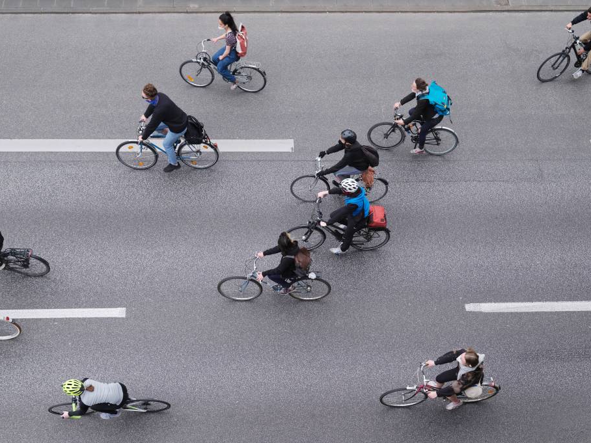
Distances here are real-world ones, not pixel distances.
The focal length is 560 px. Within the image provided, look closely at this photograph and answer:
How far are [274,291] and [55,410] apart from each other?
3.97 m

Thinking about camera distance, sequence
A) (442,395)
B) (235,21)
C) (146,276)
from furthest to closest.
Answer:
(235,21) → (146,276) → (442,395)

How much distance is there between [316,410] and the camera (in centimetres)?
893

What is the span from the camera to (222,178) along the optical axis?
36.7ft

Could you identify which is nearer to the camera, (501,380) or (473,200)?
(501,380)

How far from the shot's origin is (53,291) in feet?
31.5

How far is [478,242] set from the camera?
10.7 m

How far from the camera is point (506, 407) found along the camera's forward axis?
9247mm

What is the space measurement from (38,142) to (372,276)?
24.0ft

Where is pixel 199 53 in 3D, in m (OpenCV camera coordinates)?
(-2.14, -3.75, 12.26)

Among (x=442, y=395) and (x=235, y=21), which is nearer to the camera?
(x=442, y=395)

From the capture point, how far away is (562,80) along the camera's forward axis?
13445mm

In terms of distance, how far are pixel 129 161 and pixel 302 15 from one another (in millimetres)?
6149

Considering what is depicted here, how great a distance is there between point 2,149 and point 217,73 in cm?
493

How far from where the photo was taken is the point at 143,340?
9.27 metres

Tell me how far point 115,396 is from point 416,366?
4.87 meters

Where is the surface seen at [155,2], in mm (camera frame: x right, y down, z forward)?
(-3548, -5563, 13947)

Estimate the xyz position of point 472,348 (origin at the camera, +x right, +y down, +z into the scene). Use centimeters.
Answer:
(301, 216, 962)

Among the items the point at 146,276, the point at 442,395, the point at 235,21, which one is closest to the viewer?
the point at 442,395

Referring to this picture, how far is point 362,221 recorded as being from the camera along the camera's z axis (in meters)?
9.69

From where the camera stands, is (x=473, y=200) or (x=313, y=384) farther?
(x=473, y=200)

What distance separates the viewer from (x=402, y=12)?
14427mm

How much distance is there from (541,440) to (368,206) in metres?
4.60
